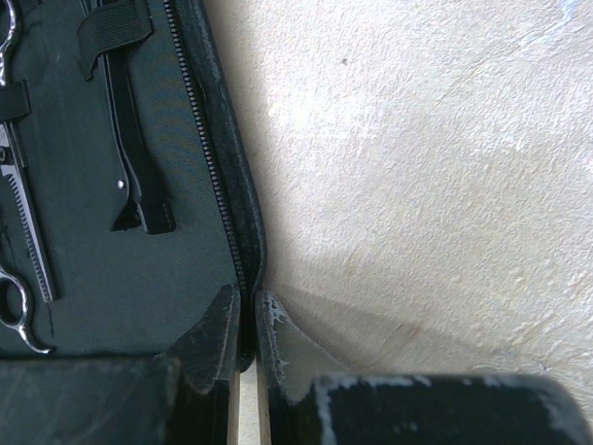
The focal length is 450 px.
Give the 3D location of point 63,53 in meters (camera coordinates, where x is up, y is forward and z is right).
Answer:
(0.070, 0.176, -0.097)

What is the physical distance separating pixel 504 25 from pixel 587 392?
97mm

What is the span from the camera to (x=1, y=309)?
0.205m

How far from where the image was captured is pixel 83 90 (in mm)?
173

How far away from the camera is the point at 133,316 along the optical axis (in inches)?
6.86

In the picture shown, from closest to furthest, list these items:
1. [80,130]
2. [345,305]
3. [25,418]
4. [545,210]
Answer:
[25,418] → [545,210] → [345,305] → [80,130]

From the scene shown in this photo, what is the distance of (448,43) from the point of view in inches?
5.03

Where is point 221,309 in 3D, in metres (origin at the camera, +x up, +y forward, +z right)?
(-0.023, 0.117, -0.020)

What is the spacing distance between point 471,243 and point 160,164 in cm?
10.7

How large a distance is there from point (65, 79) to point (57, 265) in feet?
0.265

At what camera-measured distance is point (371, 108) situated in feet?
0.452

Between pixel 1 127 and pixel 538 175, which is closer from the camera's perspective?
pixel 538 175

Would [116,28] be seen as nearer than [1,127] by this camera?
Yes

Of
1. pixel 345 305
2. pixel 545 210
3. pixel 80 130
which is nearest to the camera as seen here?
pixel 545 210

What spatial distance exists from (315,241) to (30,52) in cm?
15.2

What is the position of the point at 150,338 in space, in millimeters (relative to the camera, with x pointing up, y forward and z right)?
(-45, 171, -57)

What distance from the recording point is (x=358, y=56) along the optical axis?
0.138 meters

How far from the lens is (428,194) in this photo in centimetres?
13.3

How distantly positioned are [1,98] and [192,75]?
0.108 metres

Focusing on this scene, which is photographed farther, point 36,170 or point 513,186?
point 36,170

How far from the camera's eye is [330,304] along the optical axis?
0.482 ft

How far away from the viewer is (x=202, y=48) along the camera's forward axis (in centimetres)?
14.9
